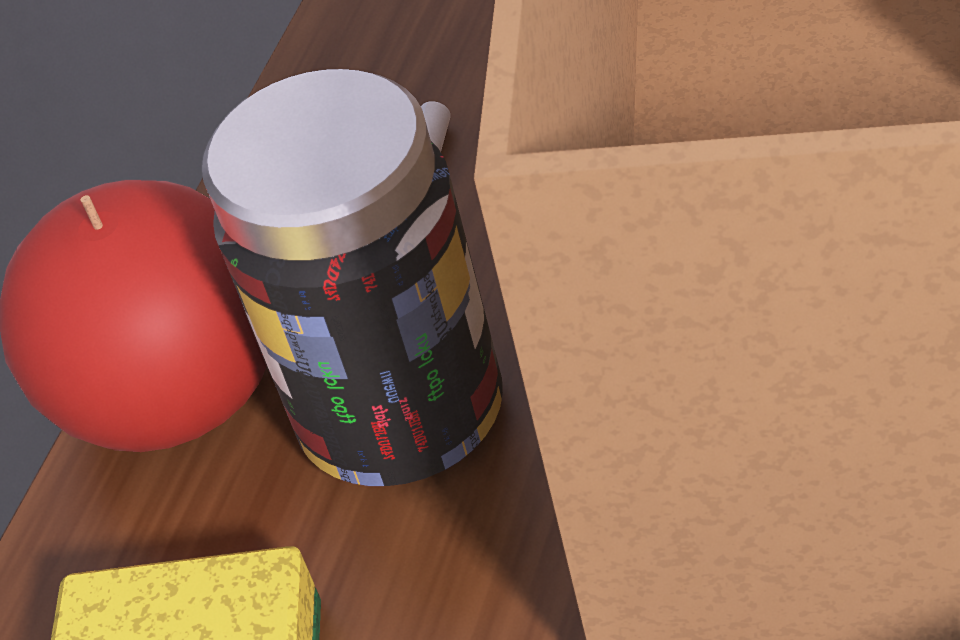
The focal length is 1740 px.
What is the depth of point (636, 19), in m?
0.586
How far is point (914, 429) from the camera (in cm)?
34.4
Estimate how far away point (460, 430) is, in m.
0.465
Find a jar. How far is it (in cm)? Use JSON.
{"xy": [355, 274], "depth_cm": 41.2}
